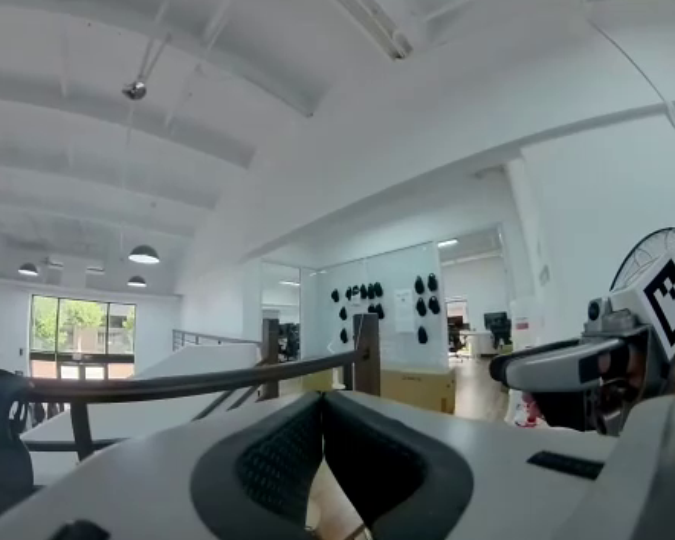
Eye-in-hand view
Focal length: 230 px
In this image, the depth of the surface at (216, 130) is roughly 104.1 in.
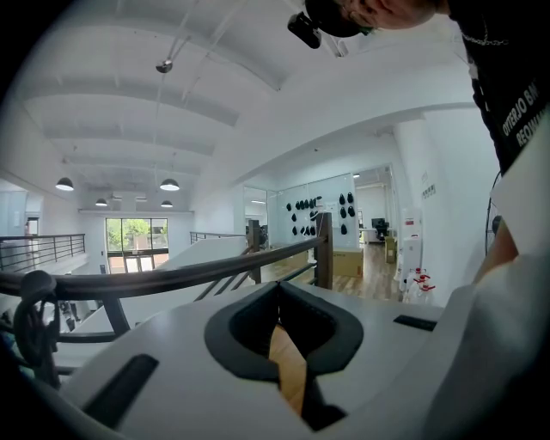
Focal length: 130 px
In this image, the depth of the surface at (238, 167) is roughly 98.8 in.
